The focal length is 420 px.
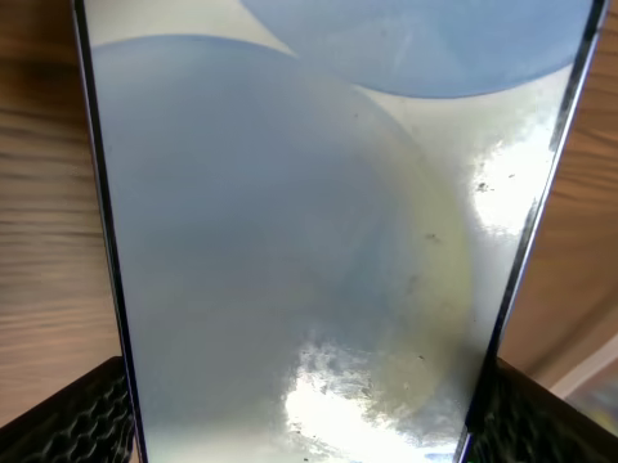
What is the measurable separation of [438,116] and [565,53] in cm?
2.1

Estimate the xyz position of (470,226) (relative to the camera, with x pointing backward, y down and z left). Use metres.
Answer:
(-0.075, -0.001, -0.028)

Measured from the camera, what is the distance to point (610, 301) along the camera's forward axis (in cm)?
46.0

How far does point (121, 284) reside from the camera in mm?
74

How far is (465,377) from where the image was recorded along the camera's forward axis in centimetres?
8.8

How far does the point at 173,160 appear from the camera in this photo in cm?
6.5

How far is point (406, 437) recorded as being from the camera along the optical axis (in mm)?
93

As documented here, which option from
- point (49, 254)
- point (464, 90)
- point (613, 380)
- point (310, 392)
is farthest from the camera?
point (613, 380)

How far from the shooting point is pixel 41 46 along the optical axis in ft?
0.30

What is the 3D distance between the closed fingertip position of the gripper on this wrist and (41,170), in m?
0.08

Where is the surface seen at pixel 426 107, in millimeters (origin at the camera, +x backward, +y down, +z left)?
(-65, -19, -18)

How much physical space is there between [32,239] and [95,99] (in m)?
0.08

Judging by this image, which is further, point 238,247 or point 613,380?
point 613,380

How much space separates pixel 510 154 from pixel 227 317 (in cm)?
5.7

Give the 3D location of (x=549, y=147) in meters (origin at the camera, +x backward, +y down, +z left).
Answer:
(-0.072, -0.014, -0.040)

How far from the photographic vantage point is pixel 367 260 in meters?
0.07

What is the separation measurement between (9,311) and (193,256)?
9.6cm

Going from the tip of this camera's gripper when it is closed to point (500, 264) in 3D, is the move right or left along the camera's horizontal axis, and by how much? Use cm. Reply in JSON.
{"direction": "right", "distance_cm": 4.1}

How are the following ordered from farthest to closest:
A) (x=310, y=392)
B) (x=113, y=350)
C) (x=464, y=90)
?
(x=113, y=350), (x=310, y=392), (x=464, y=90)

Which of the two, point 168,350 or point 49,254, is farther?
point 49,254

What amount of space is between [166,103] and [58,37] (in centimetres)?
5.2

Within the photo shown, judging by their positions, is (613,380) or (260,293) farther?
(613,380)

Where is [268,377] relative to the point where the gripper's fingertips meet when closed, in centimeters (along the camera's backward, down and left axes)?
(1.1, -0.4, 0.3)

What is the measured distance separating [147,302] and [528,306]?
1.147 ft

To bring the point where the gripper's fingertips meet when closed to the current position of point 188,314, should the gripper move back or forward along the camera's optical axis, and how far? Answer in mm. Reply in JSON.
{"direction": "back", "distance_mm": 18}

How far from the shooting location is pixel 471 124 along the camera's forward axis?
0.07 metres

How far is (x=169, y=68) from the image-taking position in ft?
0.20
